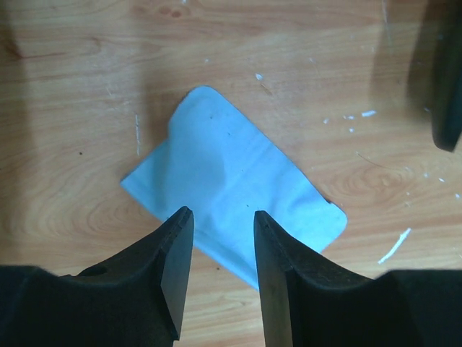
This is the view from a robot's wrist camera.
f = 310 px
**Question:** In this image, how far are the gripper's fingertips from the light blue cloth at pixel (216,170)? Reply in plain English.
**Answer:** Straight-line range from the fingertips to the light blue cloth at pixel (216,170): 3.7 centimetres.

